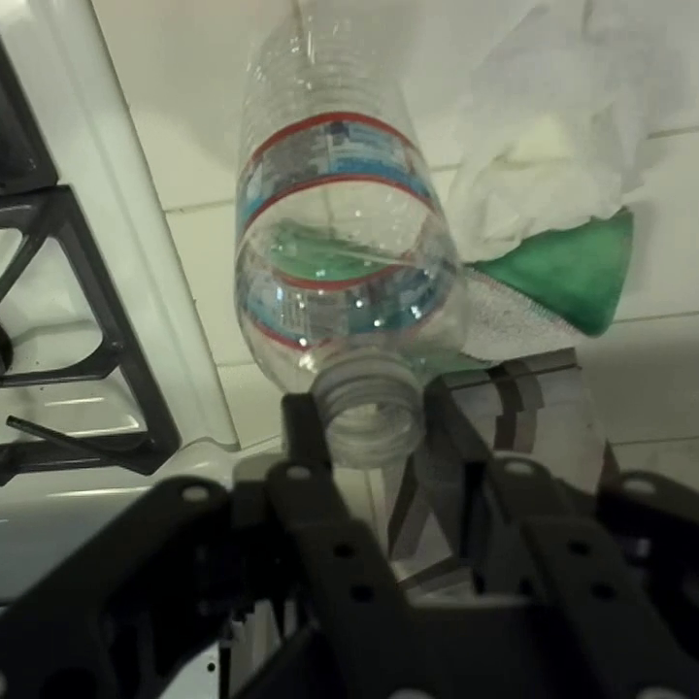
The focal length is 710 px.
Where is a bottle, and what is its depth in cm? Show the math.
Pixel: (349, 282)
Edge pixels: (237, 233), (449, 233)
Size in the image = 449 - 237 = 212 px
True size ≈ 5.9 cm
Depth = focal length * true size / size in the image = 710 * 5.9 / 212 = 19.8 cm
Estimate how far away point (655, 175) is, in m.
0.33
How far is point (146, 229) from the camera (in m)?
0.37
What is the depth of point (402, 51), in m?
0.29
